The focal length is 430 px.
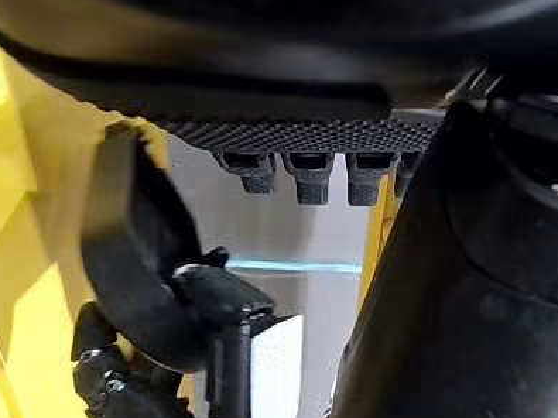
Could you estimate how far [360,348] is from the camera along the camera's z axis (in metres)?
0.081

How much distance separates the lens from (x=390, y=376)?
2.85 inches

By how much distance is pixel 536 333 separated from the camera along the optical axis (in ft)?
0.186

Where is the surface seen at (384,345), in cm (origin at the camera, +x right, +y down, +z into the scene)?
(1.9, 2.4, 7.3)

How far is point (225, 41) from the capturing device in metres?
0.053

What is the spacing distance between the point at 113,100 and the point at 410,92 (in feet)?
0.151

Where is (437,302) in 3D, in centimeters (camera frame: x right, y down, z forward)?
(2.4, 1.4, 6.2)

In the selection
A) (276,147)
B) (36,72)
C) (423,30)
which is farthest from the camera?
(276,147)

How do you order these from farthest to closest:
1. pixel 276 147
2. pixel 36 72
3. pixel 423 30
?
pixel 276 147 > pixel 36 72 > pixel 423 30

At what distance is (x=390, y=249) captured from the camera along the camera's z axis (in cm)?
7.3

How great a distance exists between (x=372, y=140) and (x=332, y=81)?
4.4 cm

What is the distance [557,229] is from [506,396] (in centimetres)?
3.0

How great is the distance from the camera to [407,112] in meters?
0.079

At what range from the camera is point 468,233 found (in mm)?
57

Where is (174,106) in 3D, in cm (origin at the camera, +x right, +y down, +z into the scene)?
(-1.6, -1.6, 7.2)

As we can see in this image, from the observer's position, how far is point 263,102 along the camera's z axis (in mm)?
65

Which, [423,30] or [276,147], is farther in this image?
[276,147]

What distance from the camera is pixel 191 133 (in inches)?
4.02

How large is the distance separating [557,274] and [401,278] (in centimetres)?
2.3

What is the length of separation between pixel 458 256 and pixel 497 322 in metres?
0.012

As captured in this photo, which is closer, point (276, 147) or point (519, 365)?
point (519, 365)
